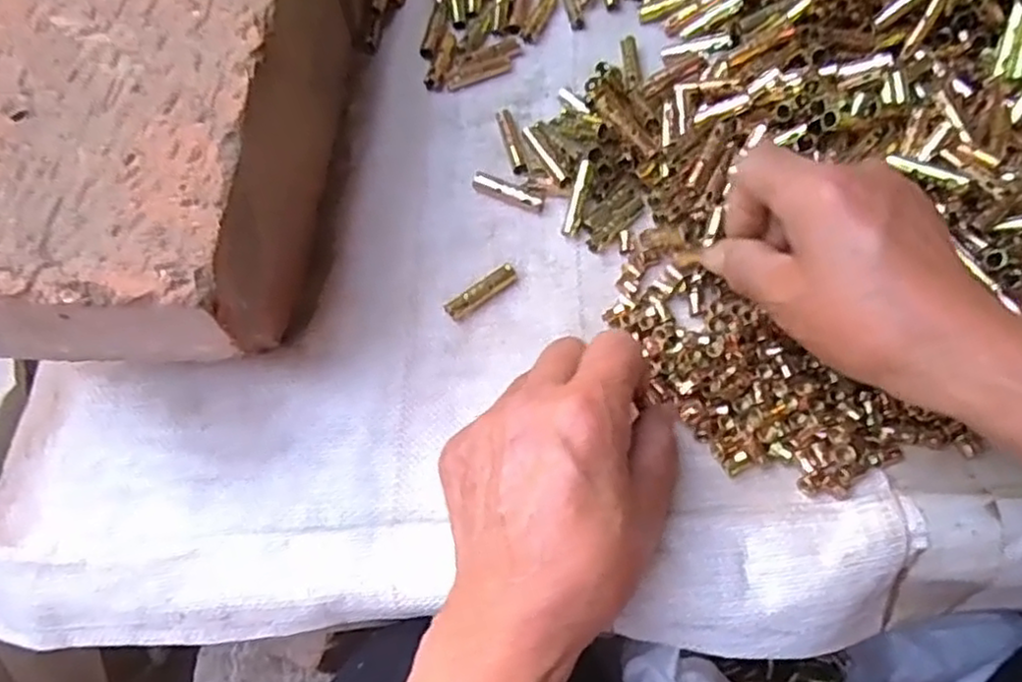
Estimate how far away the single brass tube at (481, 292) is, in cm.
35.5
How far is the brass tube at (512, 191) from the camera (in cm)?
38.2
